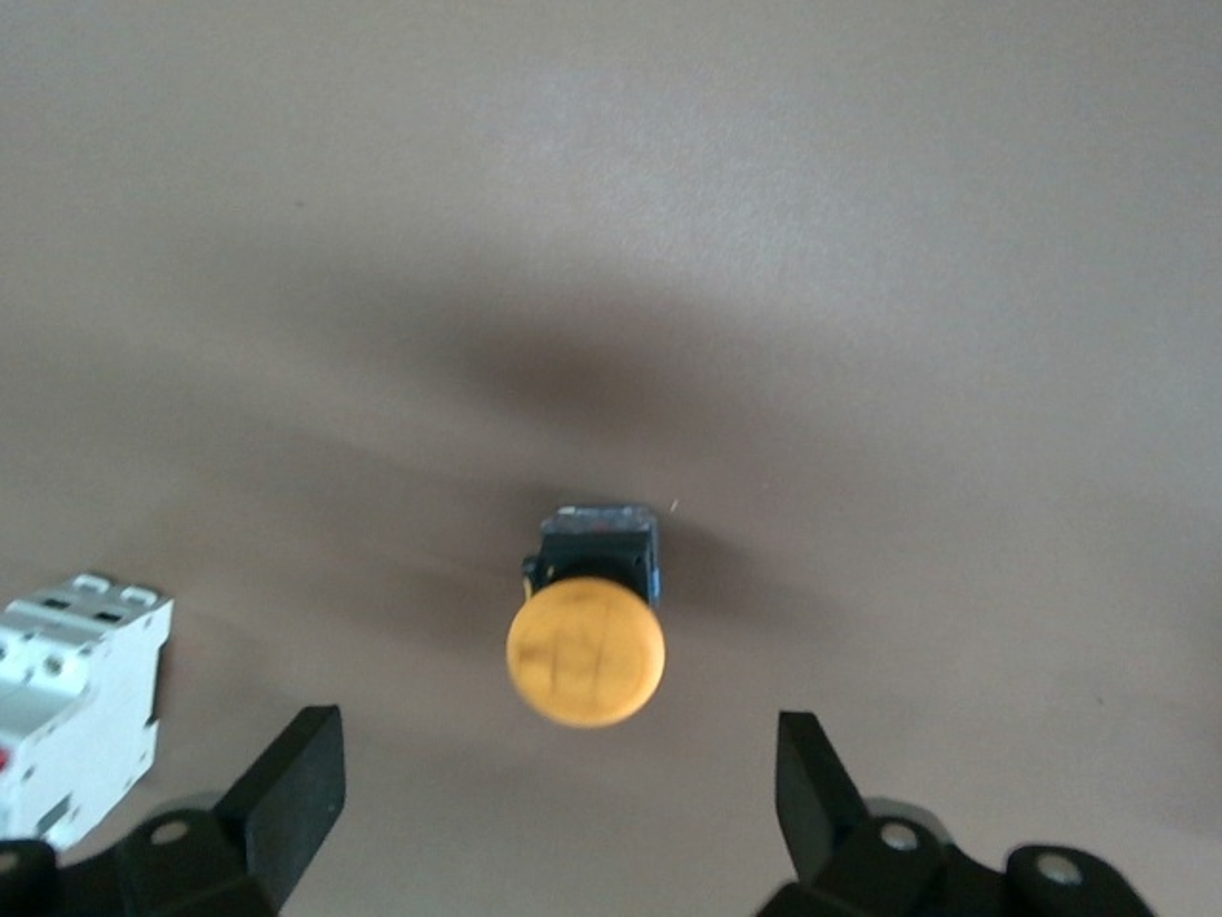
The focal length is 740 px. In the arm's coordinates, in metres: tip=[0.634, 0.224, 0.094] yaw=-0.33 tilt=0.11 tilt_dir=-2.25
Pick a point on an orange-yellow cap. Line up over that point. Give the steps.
Orange-yellow cap: at (589, 654)
Going straight down, the gripper lands at: (573, 688)
Gap right in the picture ≈ 0.003 m
Gap up in the picture ≈ 0.010 m
Picture right, in the arm's axes = (cos(yaw), sin(yaw)) = (cos(-0.33), sin(-0.33)) = (0.946, -0.324)
Picture up, in the arm's axes = (-sin(yaw), cos(yaw)) = (0.324, 0.946)
Move = gap right × picture right + gap up × picture up = 0.003 × (0.946, -0.324) + 0.010 × (0.324, 0.946) = (0.006, 0.008) m
Target = tip + move = (0.634, 0.224) + (0.006, 0.008) = (0.640, 0.232) m
Distance to move = √(0.006² + 0.008²) = 0.010 m
Lined up to begin with (within 0.02 m)? 0.010 < 0.02, so yes
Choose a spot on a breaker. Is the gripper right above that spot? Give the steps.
Breaker: at (65, 702)
Going straight down, the gripper lands at: (573, 688)
Gap right in the picture ≈ -0.158 m
Gap up in the picture ≈ -0.024 m
Picture right, in the arm's axes = (cos(yaw), sin(yaw)) = (cos(-0.33), sin(-0.33)) = (0.946, -0.324)
Picture up, in the arm's axes = (-sin(yaw), cos(yaw)) = (0.324, 0.946)
Move = gap right × picture right + gap up × picture up = -0.158 × (0.946, -0.324) + (-0.024) × (0.324, 0.946) = (-0.157, 0.028) m
Target = tip + move = (0.634, 0.224) + (-0.157, 0.028) = (0.477, 0.252) m
Distance to move = √((-0.157)² + 0.028²) = 0.159 m
Lined up (within 0.02 m)? 0.159 ≥ 0.02, so no
